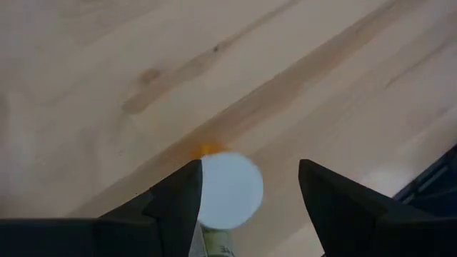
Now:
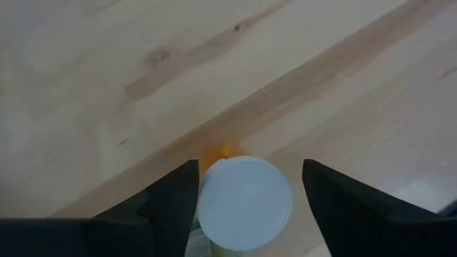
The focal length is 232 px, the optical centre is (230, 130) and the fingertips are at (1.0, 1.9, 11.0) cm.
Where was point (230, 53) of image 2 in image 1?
[212, 70]
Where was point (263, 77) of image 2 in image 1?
[242, 88]
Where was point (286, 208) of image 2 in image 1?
[259, 194]
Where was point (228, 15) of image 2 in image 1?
[208, 38]
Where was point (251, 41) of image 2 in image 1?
[229, 59]
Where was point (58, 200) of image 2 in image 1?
[64, 207]
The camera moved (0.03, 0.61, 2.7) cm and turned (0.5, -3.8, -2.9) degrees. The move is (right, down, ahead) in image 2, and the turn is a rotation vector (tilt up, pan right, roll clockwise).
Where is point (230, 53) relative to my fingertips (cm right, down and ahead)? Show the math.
Same point in image 1: (212, 70)
Lens distortion: small
Without the rotation = (212, 70) rotated by (-0.5, 3.8, 2.9) degrees = (230, 72)
Shift in y = 72 - 53 = 19 px
Pixels from centre = 72 - 130 = -58 px
Depth = (focal length · move down - pixels from centre · move ahead) / shift = (232 · 0.61 - (-58) · 2.7) / 19 = (141.52 - (-156.6)) / 19 = 298.12 / 19 = 15.7 cm
Right of the camera = (x - centre x) · depth / focal length = (230 - 230) · 15.7 / 232 = 0.0 cm
Down from the camera = (y - centre y) · depth / focal length = (53 - 130) · 15.7 / 232 = -5.2 cm
Offset = (right, down, depth) - fingertips = (0.0, -5.2, 15.7) - (1.0, 1.9, 11.0) = (-1.0, -7.1, 4.7) cm
Between the fingers? no
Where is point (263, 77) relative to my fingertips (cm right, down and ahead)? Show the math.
Same point in image 1: (242, 88)
Lens distortion: small
Without the rotation = (242, 88) rotated by (-0.5, 3.8, 2.9) degrees = (260, 91)
Shift in y = 91 - 77 = 14 px
Pixels from centre = 91 - 130 = -39 px
Depth = (focal length · move down - pixels from centre · move ahead) / shift = (232 · 0.61 - (-39) · 2.7) / 14 = (141.52 - (-105.3)) / 14 = 246.82 / 14 = 17.6 cm
Right of the camera = (x - centre x) · depth / focal length = (263 - 230) · 17.6 / 232 = 2.5 cm
Down from the camera = (y - centre y) · depth / focal length = (77 - 130) · 17.6 / 232 = -4.0 cm
Offset = (right, down, depth) - fingertips = (2.5, -4.0, 17.6) - (1.0, 1.9, 11.0) = (1.5, -5.9, 6.6) cm
Between the fingers? no
